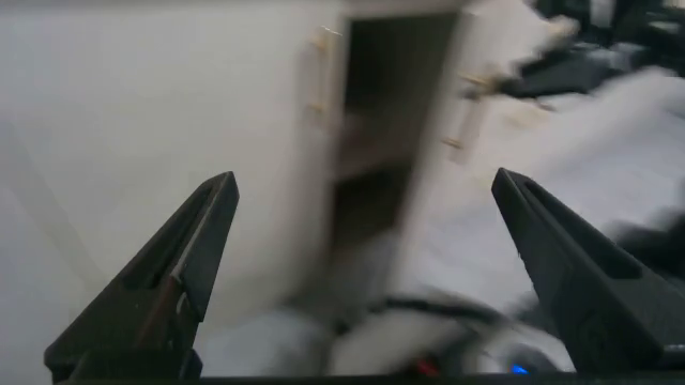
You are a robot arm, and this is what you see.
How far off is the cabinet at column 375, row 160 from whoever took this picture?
68.9 cm
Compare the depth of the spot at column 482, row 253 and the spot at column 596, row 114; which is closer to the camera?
The spot at column 482, row 253
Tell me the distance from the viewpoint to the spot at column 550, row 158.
130.1 cm
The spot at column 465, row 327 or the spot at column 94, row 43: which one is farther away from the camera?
The spot at column 465, row 327
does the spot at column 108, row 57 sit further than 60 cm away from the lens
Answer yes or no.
No
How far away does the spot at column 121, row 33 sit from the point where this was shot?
30.9 cm
